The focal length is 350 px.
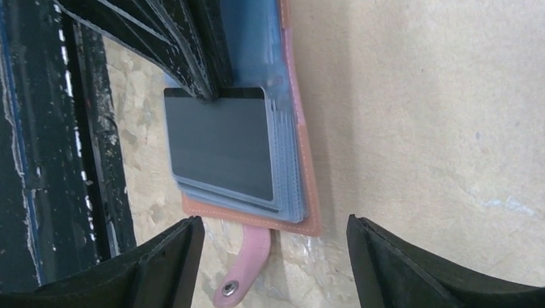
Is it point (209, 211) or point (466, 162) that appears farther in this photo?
point (209, 211)

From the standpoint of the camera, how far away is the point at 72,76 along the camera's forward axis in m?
0.263

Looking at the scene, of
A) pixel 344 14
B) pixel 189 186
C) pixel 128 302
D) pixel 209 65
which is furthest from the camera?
pixel 189 186

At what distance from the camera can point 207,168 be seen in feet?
0.637

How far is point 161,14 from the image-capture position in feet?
0.417

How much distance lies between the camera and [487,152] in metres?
0.168

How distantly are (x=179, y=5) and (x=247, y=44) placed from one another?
3.7cm

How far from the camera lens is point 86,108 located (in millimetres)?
266

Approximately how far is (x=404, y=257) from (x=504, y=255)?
0.371 ft

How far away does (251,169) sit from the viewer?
172mm

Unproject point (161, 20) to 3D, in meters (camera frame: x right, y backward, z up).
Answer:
(-0.045, -0.140, 0.053)

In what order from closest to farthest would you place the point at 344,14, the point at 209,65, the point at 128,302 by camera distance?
the point at 128,302, the point at 209,65, the point at 344,14

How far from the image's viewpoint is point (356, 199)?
0.194 m

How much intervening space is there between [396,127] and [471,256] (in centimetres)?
7.5

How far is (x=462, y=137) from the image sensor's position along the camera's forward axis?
171 millimetres

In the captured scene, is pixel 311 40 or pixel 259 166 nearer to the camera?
pixel 259 166

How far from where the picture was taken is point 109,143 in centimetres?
26.0

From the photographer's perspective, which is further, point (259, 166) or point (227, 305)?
point (227, 305)

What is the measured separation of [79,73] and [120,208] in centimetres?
10.7

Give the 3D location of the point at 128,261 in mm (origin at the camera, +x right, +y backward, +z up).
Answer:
(-38, -94, -28)

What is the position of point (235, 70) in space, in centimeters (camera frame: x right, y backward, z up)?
(-1.7, -16.5, 3.9)

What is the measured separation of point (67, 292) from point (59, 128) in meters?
0.241

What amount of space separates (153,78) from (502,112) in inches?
8.15
